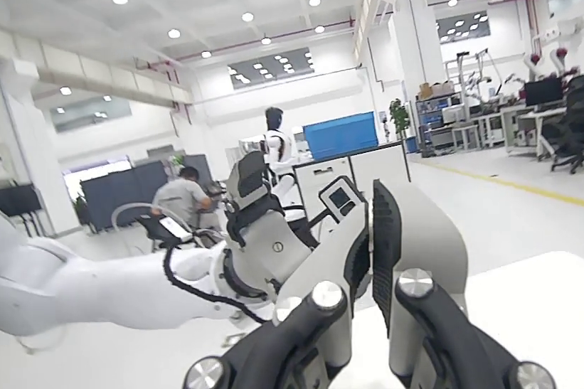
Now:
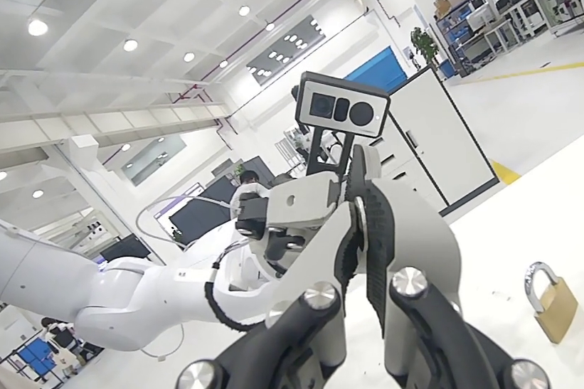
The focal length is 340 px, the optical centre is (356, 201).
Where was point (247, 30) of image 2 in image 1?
[242, 34]
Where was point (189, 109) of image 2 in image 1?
[151, 82]
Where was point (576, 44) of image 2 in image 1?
[523, 168]
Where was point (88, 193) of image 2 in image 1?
[3, 121]
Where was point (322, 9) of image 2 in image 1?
[320, 47]
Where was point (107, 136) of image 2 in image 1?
[51, 72]
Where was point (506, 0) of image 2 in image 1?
[479, 109]
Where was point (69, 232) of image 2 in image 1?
out of view
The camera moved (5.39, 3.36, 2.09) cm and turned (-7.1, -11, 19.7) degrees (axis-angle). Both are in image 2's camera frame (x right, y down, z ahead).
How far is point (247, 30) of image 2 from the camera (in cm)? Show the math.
In image 1: (242, 34)
Lens distortion: small
Without the rotation = (242, 34) rotated by (7.1, 11, -19.7) degrees = (249, 30)
Disparity in x = 249 - 247 = 2 px, too small to triangulate
Depth by eye ≈ 624.5 cm
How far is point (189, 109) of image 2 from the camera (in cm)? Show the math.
In image 1: (151, 82)
Lens distortion: too large to triangulate
Depth by eye ≈ 636.1 cm
